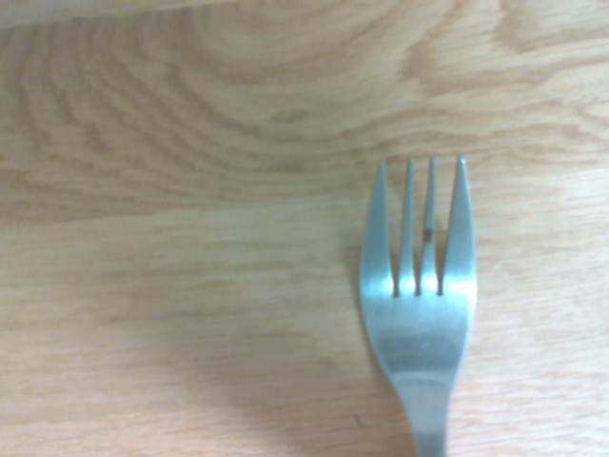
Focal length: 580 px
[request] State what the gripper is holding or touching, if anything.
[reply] No gripper is visible in the photo, so nothing can be seen being held or touched.
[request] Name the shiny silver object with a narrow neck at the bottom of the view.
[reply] It is a metal fork.
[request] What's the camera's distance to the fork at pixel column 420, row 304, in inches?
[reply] Approximately 5.6 in.
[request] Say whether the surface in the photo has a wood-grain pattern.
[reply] Yes, it does.
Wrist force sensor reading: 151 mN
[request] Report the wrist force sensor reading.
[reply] 151 mN
